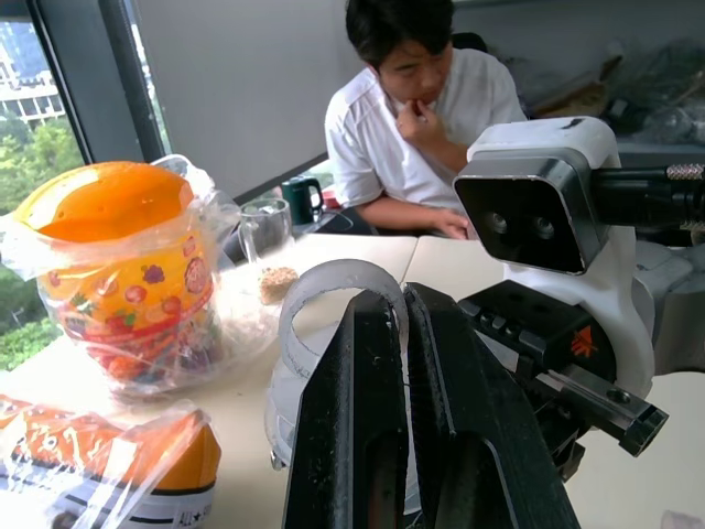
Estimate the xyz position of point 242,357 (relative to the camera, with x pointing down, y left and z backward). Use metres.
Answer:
(0.098, 0.121, -0.475)

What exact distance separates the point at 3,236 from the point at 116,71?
76.3cm

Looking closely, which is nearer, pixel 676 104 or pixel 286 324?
pixel 286 324

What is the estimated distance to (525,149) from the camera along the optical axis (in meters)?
0.129

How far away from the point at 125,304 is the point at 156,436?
0.144m

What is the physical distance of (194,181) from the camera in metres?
0.471

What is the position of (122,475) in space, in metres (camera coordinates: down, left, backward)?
(0.128, 0.142, -0.265)

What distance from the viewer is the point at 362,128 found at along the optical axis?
965 mm

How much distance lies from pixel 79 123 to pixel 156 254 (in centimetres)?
97.4

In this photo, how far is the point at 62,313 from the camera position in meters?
0.390

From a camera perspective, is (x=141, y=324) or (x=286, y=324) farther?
(x=141, y=324)

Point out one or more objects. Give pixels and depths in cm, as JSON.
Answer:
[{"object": "person", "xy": [419, 109], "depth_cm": 89.7}]

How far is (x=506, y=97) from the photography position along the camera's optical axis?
92.0cm

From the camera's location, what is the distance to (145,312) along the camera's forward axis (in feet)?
1.284

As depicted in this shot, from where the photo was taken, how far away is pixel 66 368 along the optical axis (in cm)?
47.6

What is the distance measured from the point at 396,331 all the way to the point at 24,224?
40.9 centimetres

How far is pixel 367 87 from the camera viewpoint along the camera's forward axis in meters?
0.947

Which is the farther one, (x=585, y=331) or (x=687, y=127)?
(x=687, y=127)
